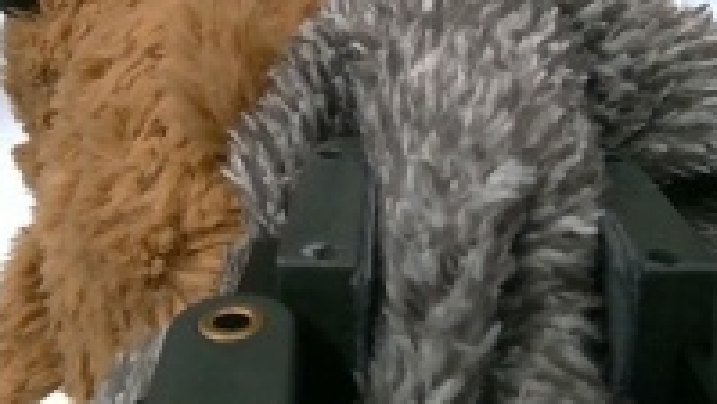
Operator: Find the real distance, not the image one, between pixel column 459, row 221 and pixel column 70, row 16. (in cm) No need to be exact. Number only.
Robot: 19
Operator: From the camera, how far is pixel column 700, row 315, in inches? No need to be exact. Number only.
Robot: 3
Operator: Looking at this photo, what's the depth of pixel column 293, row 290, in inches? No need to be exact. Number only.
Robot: 3
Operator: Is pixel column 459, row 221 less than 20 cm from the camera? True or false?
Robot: true
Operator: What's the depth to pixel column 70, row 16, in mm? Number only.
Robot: 235
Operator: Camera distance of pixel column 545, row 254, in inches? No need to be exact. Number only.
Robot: 3
